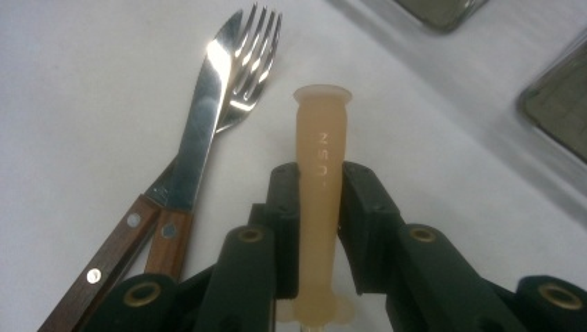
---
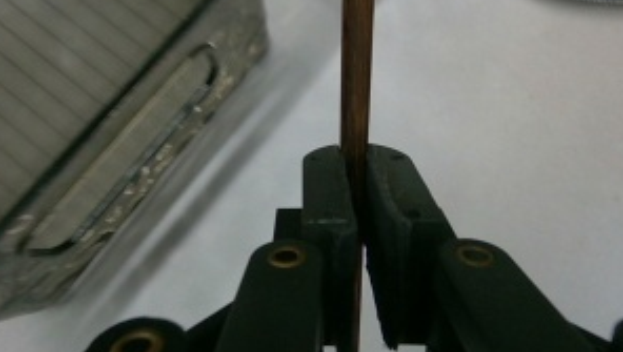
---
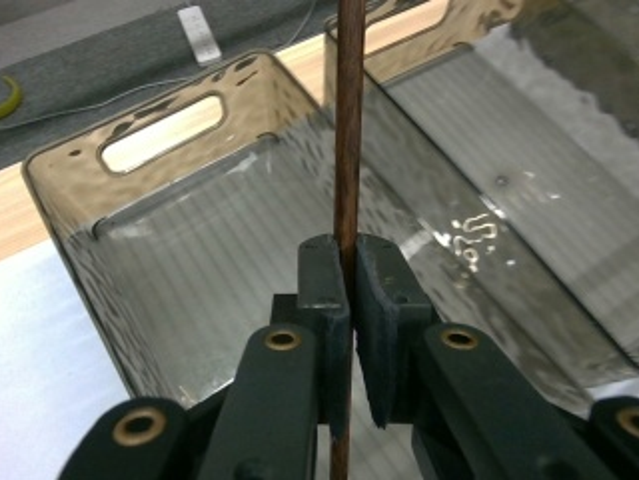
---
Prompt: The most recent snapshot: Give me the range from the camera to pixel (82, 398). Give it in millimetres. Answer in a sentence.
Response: The estimated depth of pixel (82, 398) from the camera is 239 millimetres.

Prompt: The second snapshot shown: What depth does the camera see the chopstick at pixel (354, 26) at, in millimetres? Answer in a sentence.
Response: The picture puts the chopstick at pixel (354, 26) at a depth of 81 millimetres.

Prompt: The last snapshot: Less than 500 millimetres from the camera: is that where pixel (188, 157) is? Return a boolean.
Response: true

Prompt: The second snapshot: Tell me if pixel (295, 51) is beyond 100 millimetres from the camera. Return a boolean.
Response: true

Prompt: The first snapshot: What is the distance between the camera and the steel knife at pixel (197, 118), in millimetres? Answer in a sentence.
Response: The distance between the lens and the steel knife at pixel (197, 118) is 142 millimetres.

